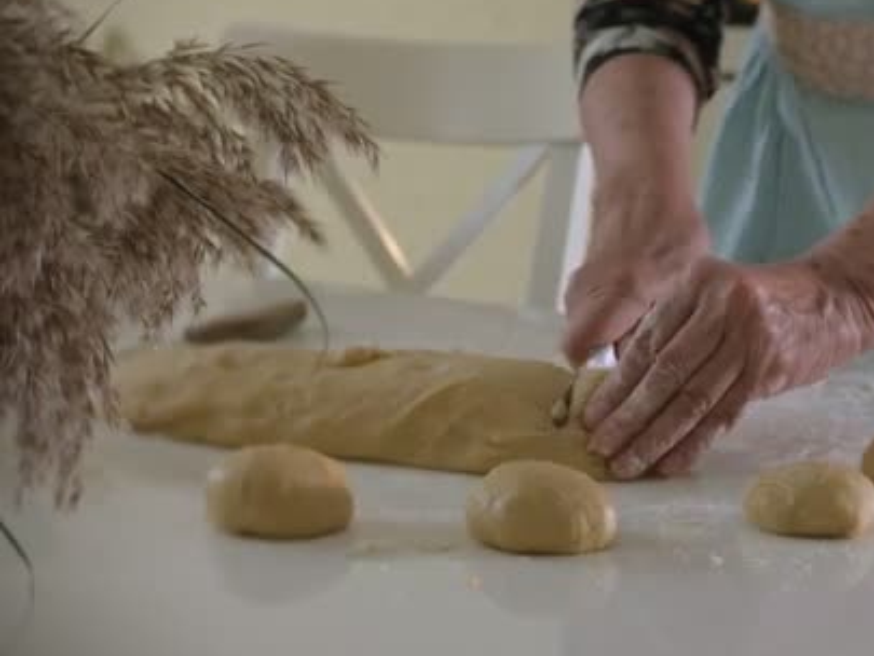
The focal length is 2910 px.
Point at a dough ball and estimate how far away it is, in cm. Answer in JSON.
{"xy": [540, 510], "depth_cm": 163.9}
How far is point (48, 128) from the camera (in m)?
1.274
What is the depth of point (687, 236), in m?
2.106
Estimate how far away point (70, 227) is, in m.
1.292
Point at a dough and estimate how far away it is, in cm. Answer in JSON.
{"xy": [357, 404], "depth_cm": 186.9}
